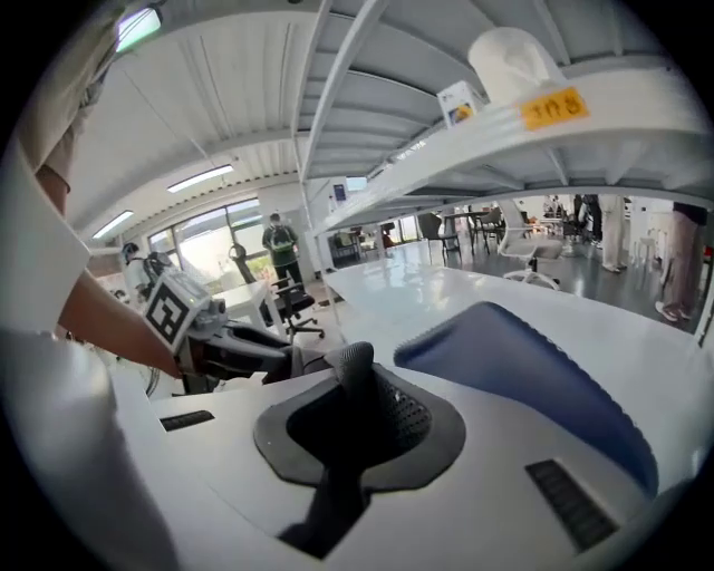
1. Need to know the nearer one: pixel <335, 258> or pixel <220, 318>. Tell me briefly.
Should be pixel <220, 318>.
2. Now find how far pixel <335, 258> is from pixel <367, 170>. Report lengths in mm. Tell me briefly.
Around 3205mm.
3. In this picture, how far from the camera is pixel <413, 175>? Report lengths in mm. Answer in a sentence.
Its depth is about 229mm.
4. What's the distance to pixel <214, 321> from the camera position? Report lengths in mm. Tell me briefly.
179mm from the camera.
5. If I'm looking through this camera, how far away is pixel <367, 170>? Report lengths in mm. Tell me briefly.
Roughly 1193mm from the viewpoint.
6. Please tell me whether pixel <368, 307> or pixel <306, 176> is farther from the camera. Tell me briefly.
Pixel <306, 176>, by depth.
